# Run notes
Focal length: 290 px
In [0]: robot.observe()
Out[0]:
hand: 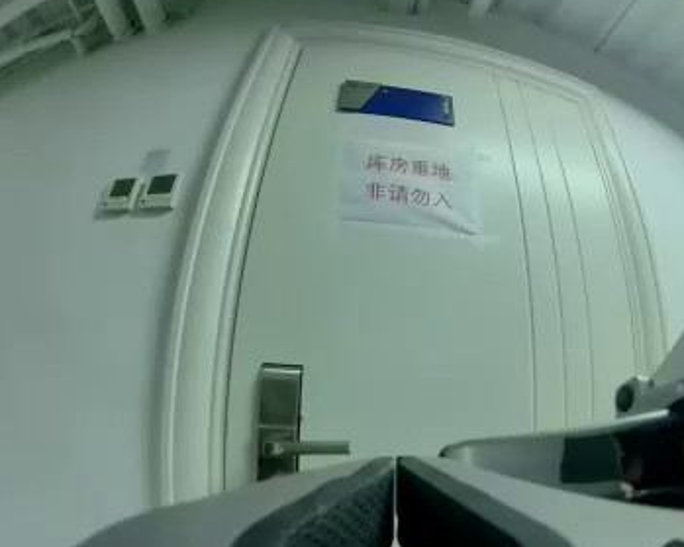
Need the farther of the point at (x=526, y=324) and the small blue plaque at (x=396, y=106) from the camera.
small blue plaque at (x=396, y=106)
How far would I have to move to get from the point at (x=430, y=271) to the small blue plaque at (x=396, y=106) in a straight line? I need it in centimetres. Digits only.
43.7
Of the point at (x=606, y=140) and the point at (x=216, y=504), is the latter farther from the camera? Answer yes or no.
no
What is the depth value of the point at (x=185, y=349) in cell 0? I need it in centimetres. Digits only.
48.3
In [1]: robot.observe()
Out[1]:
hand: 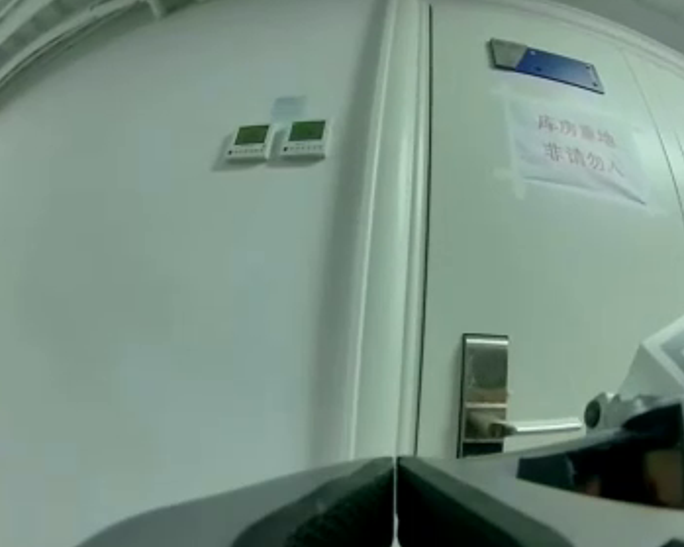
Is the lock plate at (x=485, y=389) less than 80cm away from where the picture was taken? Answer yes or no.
yes
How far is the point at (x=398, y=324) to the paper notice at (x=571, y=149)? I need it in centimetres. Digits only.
48.3
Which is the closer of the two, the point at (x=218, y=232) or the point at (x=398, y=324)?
point at (x=398, y=324)
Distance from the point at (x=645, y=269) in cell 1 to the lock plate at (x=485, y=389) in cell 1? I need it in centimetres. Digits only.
38.9
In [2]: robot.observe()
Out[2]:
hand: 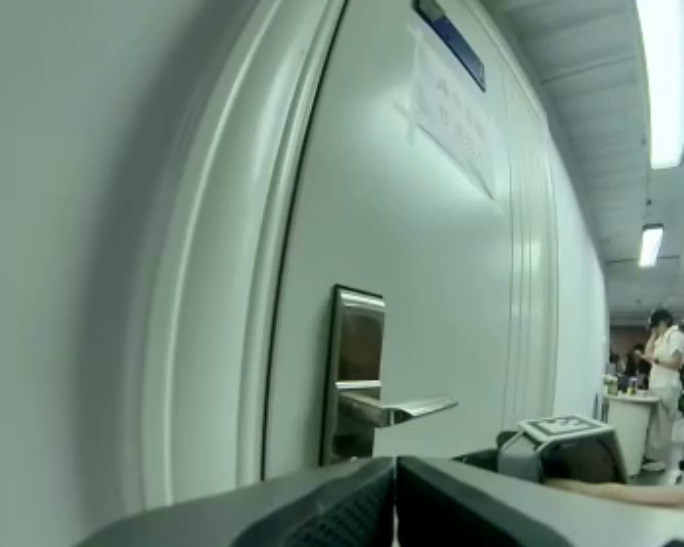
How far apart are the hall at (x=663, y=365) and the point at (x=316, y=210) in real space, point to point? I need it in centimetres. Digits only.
329.4
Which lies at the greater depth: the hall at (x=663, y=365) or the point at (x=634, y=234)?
point at (x=634, y=234)
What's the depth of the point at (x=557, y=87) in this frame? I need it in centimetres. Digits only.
127.8
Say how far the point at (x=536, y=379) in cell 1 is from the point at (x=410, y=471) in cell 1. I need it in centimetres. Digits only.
38.9
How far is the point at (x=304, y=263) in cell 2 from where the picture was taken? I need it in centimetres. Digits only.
29.5
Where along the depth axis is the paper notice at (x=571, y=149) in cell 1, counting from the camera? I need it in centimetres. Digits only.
45.8
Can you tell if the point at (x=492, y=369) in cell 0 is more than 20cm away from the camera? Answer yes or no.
yes
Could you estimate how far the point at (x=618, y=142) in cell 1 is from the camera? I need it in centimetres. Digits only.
45.0
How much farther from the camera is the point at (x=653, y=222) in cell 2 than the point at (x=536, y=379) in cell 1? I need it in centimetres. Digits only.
163.2
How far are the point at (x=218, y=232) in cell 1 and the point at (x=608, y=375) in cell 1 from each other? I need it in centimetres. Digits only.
69.8
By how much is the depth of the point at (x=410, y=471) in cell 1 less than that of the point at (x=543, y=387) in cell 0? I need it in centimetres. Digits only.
37.3
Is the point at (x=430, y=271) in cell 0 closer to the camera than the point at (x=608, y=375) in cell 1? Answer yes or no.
no
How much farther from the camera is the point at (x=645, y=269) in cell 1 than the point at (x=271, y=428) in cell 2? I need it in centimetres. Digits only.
12.1
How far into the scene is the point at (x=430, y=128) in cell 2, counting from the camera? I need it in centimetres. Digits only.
46.3
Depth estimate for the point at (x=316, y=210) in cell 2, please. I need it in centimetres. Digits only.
31.0
